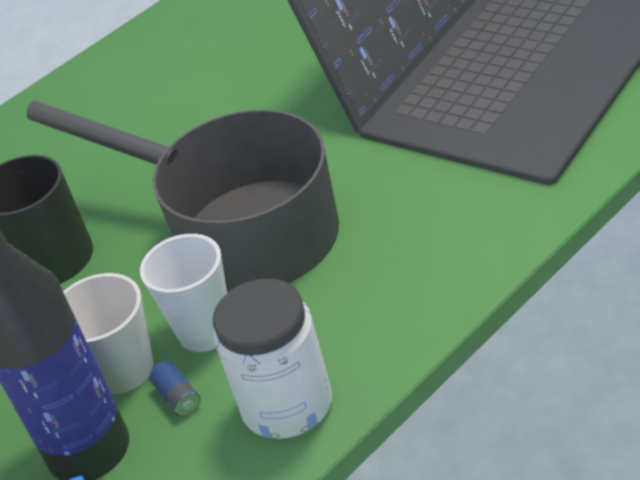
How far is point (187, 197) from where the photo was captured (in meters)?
1.241

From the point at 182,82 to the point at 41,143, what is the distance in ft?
0.601

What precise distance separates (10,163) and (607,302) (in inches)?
47.91

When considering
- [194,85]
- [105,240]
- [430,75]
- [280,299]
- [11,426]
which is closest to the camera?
[280,299]

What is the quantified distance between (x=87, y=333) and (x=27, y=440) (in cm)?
11.0

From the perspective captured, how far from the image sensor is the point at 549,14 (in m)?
1.394

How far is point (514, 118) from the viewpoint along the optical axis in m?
1.266

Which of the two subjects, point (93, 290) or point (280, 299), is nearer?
point (280, 299)

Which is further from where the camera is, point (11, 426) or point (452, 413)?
point (452, 413)

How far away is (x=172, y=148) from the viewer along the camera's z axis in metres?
1.203

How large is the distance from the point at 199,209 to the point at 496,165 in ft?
1.020

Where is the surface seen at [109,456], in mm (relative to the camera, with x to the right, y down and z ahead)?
(-179, 184, 1026)

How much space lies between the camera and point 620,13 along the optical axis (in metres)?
1.370

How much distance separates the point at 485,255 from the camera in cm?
114.2

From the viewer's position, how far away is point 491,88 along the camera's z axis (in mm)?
1311

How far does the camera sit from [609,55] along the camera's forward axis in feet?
4.317

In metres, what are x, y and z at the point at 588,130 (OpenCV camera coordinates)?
(0.274, -0.112, 1.232)
